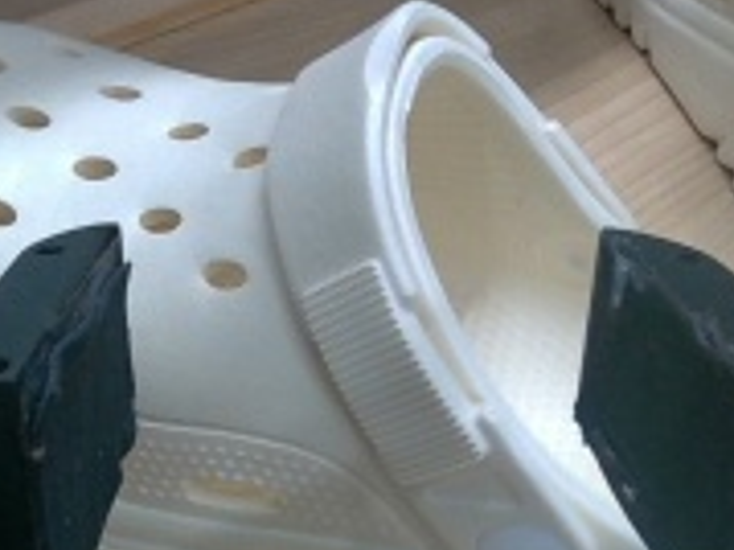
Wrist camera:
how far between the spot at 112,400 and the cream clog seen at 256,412 66 mm
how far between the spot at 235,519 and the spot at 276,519 8 mm
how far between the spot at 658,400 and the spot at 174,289 97 mm
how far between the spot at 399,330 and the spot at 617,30 282 mm
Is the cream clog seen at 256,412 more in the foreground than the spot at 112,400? No
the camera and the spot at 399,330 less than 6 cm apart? No
